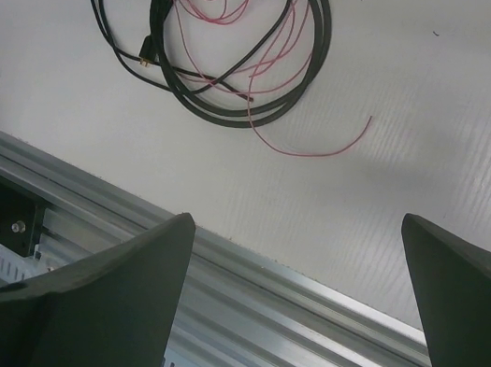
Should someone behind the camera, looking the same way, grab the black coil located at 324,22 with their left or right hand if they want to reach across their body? Left
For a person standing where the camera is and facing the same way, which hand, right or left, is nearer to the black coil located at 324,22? Right
